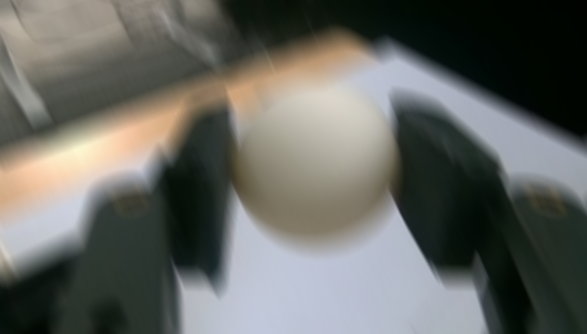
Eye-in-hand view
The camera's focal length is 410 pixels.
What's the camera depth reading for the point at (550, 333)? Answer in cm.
Maybe 5.8cm.
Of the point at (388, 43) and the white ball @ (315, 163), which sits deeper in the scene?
The point at (388, 43) is further.
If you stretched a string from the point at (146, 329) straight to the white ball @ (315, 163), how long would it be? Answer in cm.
Just about 5.9cm.
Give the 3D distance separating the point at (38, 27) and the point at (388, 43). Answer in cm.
approx 168.9cm
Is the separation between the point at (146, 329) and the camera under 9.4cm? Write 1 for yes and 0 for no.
1
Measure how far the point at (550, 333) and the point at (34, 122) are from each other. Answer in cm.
Around 165.9cm.
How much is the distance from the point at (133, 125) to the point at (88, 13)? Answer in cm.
Close to 202.7cm.
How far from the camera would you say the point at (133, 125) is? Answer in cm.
It's roughly 48.9cm from the lens.
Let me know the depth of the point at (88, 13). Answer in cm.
It's about 213.4cm away.
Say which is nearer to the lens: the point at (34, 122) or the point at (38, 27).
The point at (34, 122) is the nearer one.
